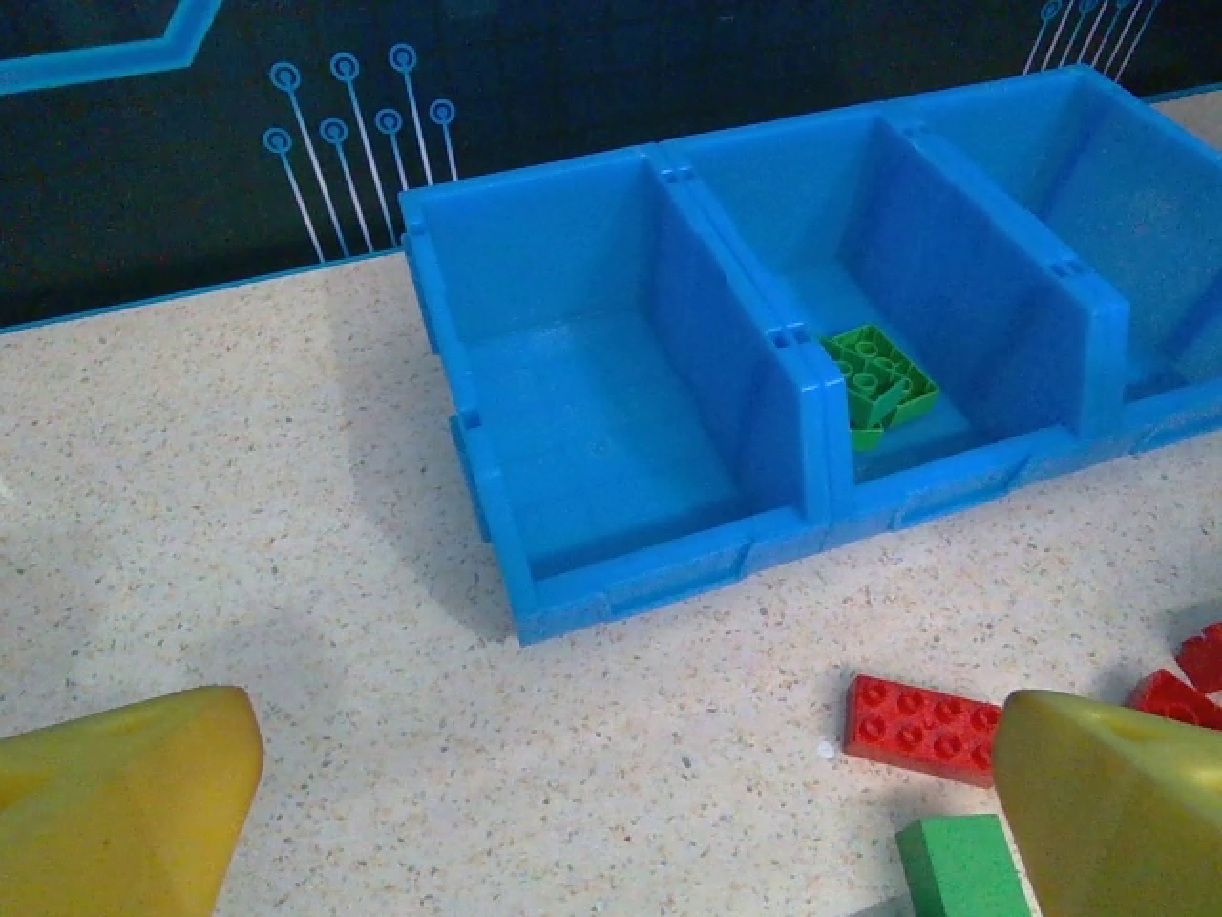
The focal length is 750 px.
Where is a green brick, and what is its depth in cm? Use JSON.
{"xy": [957, 858], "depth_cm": 28.2}
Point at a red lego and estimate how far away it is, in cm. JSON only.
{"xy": [909, 726], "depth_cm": 32.0}
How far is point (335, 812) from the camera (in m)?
0.321
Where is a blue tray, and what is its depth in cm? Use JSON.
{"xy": [631, 306], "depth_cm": 49.9}
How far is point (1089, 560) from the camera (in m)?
0.393
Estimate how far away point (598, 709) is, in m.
0.348
